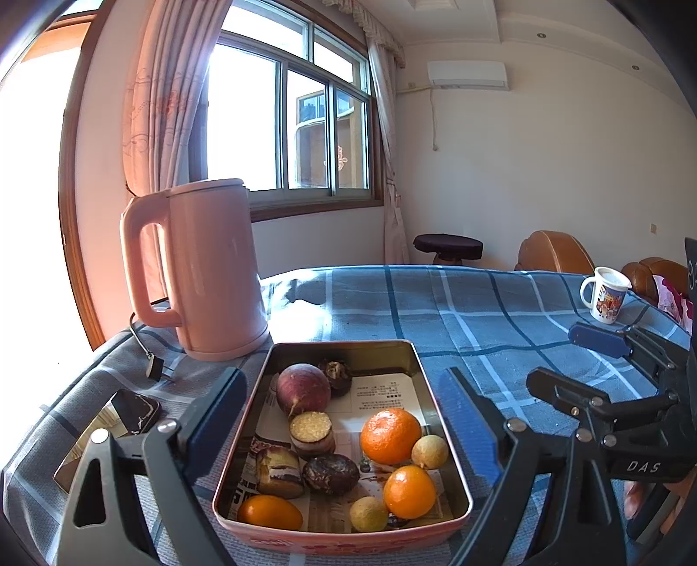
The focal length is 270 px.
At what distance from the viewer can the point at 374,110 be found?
1.964 meters

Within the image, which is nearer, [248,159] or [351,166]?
[248,159]

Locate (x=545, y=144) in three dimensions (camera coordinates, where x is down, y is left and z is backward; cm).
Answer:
(-138.0, -184.2, -155.6)

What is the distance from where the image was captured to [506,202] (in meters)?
1.992

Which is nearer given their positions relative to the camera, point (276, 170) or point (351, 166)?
point (276, 170)

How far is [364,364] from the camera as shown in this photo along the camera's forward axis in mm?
281

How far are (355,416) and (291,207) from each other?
1338mm

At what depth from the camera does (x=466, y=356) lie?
31.4 centimetres

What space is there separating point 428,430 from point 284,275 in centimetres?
35.9

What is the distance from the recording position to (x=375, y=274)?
1.519 ft

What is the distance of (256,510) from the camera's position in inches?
4.44

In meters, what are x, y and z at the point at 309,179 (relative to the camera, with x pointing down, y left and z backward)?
(-0.792, 0.209, -1.645)

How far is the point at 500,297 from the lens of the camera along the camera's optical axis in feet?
1.408

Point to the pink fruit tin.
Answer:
[336, 538]

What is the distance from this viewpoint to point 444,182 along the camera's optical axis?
2.243 m

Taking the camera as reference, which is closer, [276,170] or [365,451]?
[365,451]

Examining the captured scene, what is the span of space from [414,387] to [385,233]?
232.3 cm

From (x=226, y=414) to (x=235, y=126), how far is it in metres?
1.388
